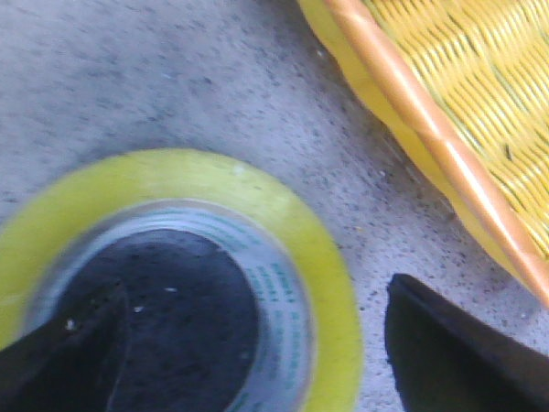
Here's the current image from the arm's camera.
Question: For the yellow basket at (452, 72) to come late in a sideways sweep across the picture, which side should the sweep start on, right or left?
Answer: left

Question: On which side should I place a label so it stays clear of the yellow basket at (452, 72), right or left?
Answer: left

